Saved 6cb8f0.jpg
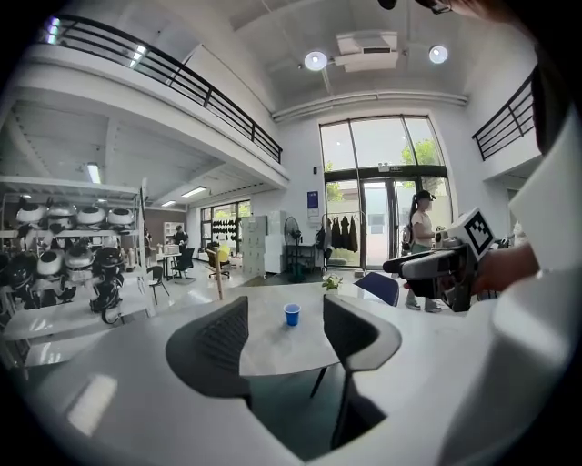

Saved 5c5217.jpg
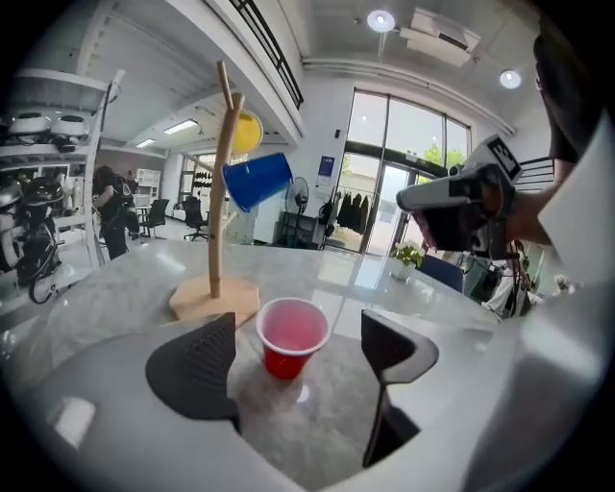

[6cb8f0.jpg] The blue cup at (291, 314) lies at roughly 0.52 metres from the camera.
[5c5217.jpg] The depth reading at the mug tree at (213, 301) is 0.21 metres.
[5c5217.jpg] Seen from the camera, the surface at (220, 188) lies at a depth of 0.18 metres.
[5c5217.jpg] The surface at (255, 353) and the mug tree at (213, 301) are 0.11 metres apart.
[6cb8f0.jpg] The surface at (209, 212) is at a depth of 5.32 metres.
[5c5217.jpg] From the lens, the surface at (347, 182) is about 3.24 metres away.
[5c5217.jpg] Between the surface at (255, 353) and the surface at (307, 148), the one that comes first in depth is the surface at (255, 353).
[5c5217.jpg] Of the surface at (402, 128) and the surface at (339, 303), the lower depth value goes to the surface at (339, 303).
